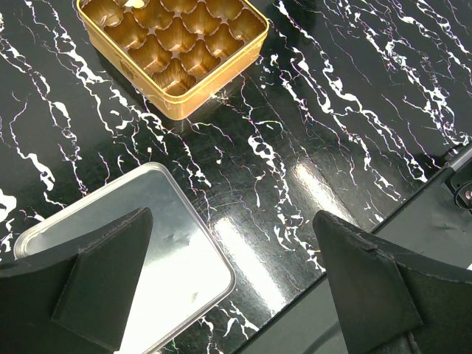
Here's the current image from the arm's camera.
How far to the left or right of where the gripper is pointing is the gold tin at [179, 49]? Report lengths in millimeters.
79 mm left
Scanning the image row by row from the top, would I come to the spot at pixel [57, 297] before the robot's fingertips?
no
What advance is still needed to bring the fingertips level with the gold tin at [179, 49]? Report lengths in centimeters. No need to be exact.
30 cm
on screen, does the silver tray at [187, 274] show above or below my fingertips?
below
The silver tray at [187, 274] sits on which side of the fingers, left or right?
left
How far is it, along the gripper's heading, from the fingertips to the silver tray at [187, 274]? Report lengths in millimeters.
51 mm
